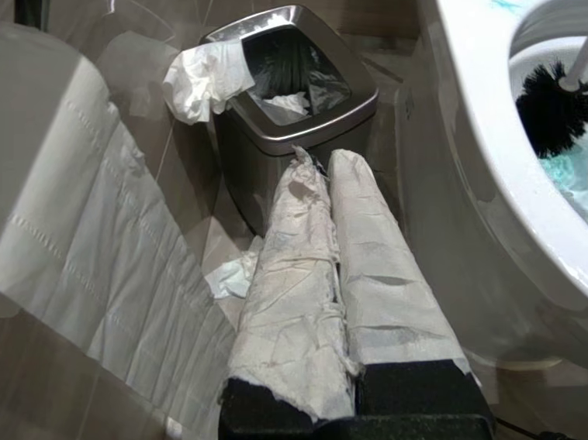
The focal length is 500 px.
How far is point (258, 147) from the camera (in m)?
0.600
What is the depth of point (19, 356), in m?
0.344
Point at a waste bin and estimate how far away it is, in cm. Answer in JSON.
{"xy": [261, 134], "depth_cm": 58.8}
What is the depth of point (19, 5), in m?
0.207
